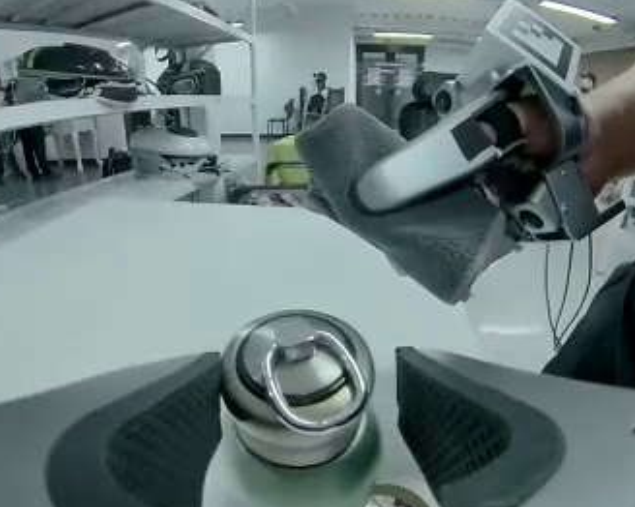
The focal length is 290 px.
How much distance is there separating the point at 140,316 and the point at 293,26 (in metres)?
5.64

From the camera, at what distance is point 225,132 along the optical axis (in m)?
5.17

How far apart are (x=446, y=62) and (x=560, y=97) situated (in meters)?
6.15

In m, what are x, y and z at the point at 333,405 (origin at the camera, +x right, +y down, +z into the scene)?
(0.005, 0.045, 0.083)

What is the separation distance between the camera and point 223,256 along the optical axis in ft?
1.39

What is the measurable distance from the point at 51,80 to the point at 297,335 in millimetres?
1228

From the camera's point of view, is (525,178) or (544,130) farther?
(525,178)

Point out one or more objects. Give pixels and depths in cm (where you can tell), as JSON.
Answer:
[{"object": "pale green drink bottle", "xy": [297, 457]}, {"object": "cloth", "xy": [428, 233], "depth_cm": 14.5}]

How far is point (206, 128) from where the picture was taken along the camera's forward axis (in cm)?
205.0

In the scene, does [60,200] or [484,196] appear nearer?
[484,196]

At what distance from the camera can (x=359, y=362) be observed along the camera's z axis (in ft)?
0.29

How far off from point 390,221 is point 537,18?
18.3cm

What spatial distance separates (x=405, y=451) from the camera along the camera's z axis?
0.18 m

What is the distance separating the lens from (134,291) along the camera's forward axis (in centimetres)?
33.8

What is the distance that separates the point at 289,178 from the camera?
1.66 meters

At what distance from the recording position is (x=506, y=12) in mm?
134

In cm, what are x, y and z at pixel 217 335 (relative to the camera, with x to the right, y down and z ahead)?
(-9.9, 8.4, 28.4)

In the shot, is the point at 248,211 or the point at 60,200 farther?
the point at 60,200
